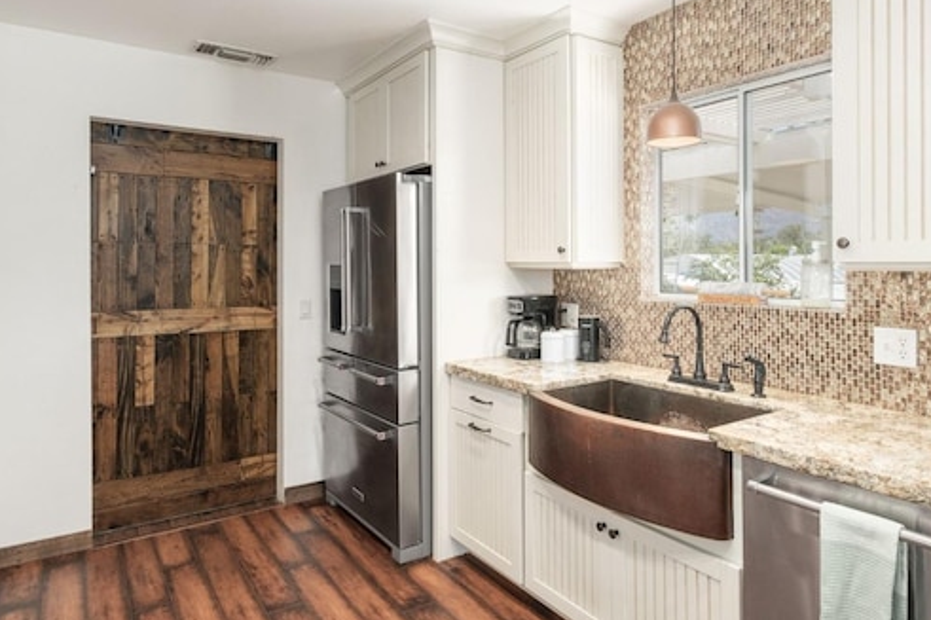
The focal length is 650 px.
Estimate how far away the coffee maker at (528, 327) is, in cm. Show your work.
Endpoints: (531, 294), (531, 359)
Physical span ~ 32.1 cm
Apparent span = 359 - 294 = 65 px
Distance = focal length * physical span / apparent span = 650 * 32.1 / 65 = 321.0 cm
